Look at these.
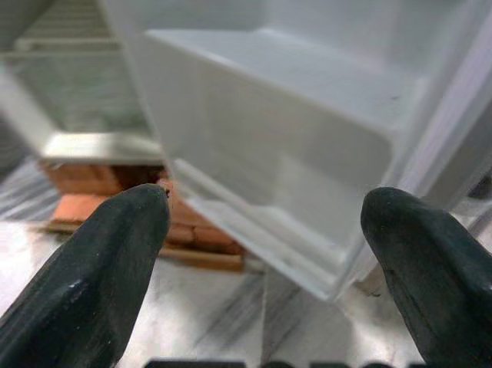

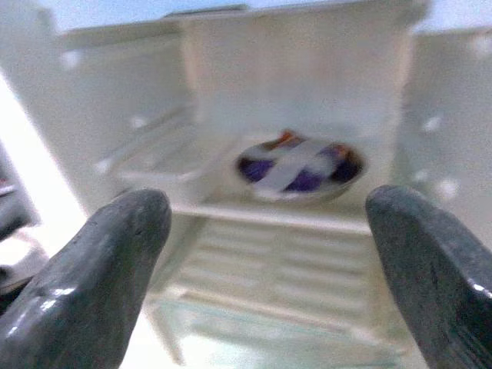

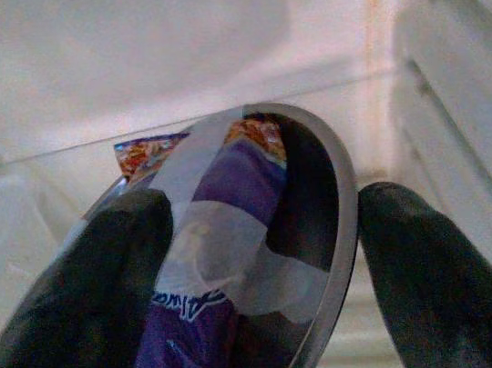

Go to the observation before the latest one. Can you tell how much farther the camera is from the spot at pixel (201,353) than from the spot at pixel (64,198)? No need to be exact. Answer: Approximately 18 centimetres.
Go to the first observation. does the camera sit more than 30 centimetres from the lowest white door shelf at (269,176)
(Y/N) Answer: Y.
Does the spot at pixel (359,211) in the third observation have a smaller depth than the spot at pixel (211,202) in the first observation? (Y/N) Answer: Y.
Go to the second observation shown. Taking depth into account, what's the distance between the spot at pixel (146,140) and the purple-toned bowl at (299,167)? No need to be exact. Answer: Approximately 22 centimetres.
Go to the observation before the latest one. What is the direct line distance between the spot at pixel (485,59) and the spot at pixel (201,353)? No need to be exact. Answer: Approximately 53 centimetres.
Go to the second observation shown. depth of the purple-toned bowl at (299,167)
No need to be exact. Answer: Approximately 38 centimetres.
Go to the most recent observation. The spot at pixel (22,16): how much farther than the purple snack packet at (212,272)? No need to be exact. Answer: Approximately 16 centimetres.
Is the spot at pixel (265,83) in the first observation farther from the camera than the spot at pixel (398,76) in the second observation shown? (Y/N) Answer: N.
